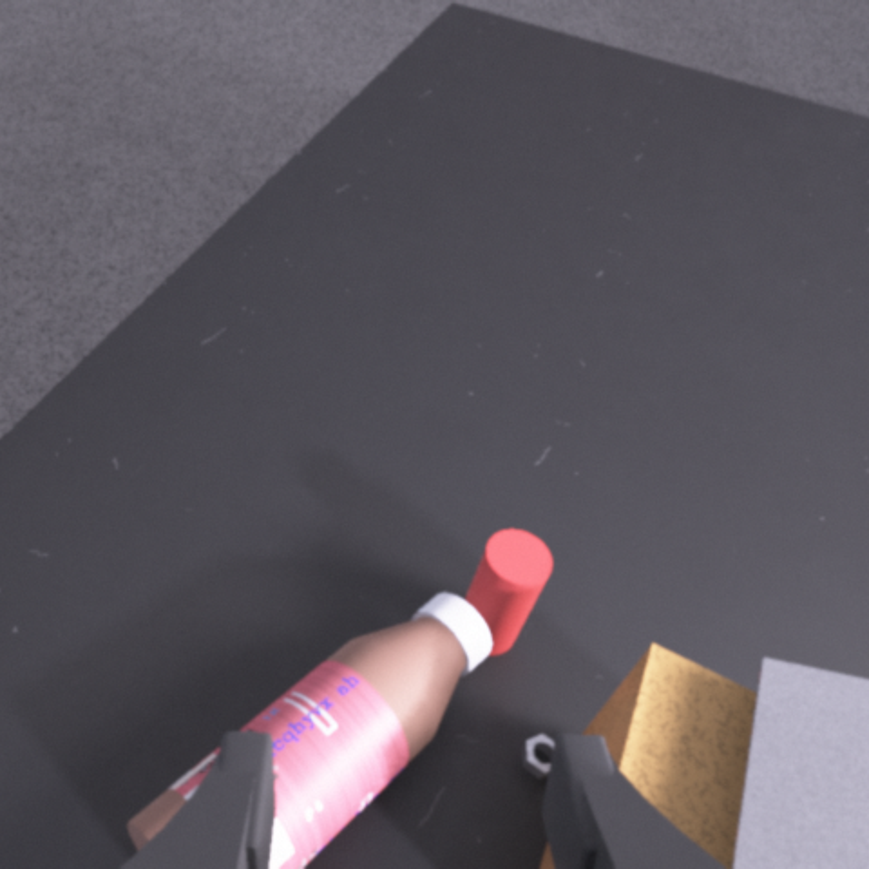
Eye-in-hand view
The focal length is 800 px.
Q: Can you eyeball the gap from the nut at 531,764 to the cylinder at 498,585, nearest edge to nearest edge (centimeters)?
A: 4 cm
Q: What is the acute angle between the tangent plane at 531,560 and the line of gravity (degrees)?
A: 90°
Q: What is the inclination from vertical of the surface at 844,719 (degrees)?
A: 67°
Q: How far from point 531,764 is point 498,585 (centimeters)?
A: 7 cm
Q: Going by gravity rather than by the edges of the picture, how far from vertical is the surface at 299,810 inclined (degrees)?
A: 54°
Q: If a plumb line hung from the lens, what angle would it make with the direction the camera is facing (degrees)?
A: 45°
